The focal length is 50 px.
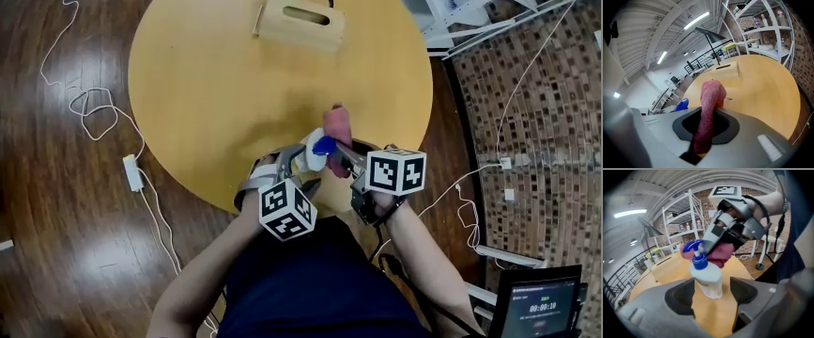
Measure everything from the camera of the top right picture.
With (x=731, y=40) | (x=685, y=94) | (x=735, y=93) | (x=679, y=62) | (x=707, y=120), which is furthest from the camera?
(x=679, y=62)

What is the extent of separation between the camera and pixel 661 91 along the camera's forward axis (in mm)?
2686

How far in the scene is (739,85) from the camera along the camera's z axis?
266mm

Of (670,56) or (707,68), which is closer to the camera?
(707,68)

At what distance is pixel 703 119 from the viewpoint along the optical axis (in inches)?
3.04

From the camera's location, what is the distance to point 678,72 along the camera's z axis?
4.158m

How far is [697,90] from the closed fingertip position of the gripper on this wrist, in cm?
37.8

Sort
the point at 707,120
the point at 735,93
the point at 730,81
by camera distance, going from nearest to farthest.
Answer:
the point at 707,120, the point at 735,93, the point at 730,81

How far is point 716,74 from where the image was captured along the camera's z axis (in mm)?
396

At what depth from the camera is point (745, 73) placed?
0.301 metres

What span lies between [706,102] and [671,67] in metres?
4.940

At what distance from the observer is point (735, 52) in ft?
8.096

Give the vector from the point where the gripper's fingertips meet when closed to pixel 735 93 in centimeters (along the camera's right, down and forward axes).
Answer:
(15.9, 0.5, 13.9)

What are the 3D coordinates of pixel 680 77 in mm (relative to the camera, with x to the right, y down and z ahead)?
(-2341, -471, 4077)

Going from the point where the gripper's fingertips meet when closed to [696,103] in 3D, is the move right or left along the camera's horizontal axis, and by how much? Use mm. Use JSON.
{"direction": "left", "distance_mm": 73}

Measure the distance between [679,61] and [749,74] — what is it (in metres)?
5.499

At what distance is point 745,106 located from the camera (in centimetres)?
17.1

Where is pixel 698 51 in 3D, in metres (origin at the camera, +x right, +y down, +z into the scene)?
(-0.918, -3.155, 4.491)

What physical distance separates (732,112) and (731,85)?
0.261 meters

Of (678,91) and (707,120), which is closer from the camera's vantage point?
(707,120)

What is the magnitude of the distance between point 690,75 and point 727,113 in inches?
149.74

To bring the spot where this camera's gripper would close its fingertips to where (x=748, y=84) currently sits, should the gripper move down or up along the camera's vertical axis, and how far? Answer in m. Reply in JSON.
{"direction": "up", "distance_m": 0.042}

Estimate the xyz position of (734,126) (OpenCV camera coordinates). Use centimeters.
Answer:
(3.0, 4.9, 4.2)

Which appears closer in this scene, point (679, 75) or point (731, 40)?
point (731, 40)

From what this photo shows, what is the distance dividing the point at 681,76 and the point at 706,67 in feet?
8.088

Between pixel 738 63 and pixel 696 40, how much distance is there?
5429 millimetres

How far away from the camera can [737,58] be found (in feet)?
1.755
